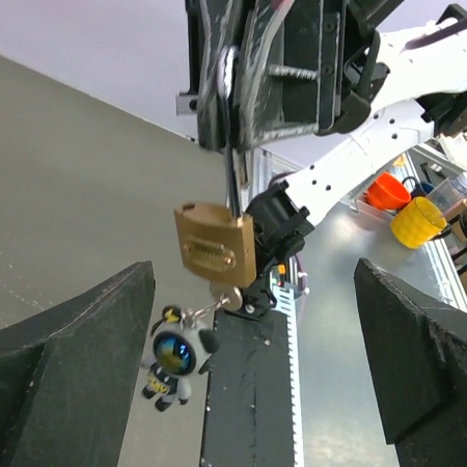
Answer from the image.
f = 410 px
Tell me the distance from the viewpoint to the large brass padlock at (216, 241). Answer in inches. 5.6
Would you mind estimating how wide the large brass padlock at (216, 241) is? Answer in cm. 2.8
